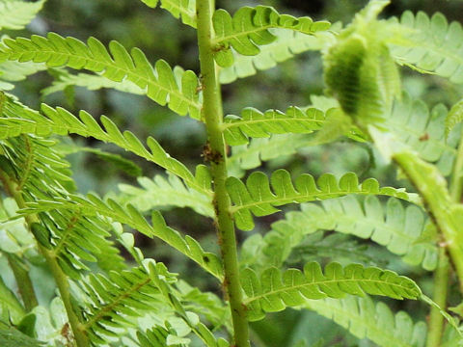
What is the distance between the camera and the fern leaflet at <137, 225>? 324 mm
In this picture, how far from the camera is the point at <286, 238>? 431 mm
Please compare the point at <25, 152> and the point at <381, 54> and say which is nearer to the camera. The point at <381, 54>
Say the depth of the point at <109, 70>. 338 mm
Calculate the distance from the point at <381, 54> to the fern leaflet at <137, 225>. 108 mm
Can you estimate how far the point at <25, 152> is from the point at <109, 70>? 41 mm
